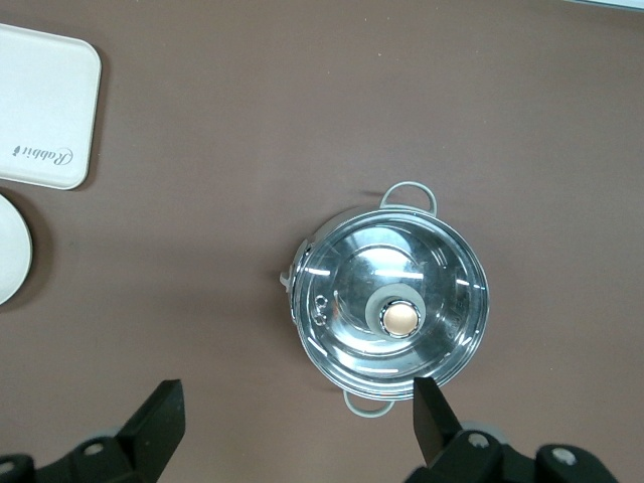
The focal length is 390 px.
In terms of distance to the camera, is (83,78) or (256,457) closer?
(83,78)

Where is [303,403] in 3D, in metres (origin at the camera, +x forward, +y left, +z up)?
(0.627, 0.034, -0.258)

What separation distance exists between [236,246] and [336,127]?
0.777ft

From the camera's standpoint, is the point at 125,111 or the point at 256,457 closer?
the point at 125,111

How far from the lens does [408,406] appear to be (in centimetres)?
63.0

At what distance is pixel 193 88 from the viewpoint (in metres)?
0.581

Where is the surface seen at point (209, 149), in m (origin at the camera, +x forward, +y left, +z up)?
(0.589, 0.174, 0.142)

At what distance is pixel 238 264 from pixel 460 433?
1.718 ft

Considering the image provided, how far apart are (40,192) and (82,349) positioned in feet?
0.828

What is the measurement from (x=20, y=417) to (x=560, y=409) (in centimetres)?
87.6

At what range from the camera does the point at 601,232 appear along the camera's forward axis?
610 millimetres

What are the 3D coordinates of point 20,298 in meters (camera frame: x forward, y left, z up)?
(0.604, 0.476, -0.087)

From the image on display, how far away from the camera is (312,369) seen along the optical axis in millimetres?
622

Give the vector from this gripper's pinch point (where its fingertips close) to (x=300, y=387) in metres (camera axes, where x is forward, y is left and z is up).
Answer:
(0.461, 0.028, -0.173)

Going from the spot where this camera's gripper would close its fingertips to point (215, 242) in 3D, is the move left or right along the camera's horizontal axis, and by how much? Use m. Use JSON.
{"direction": "left", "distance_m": 0.157}

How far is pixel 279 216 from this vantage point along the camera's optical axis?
1.969 ft

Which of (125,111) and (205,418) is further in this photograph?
(205,418)

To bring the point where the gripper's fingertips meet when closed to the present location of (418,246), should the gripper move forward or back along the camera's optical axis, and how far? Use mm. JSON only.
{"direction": "forward", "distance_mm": 357}

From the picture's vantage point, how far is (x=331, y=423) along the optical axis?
63.0 cm

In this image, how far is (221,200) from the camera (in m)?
0.596

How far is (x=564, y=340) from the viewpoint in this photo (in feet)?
2.049

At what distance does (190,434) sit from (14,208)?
0.441 m

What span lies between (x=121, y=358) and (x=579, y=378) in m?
0.741

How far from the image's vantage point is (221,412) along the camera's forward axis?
625 millimetres

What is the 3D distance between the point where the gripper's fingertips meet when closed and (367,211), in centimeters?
33.0
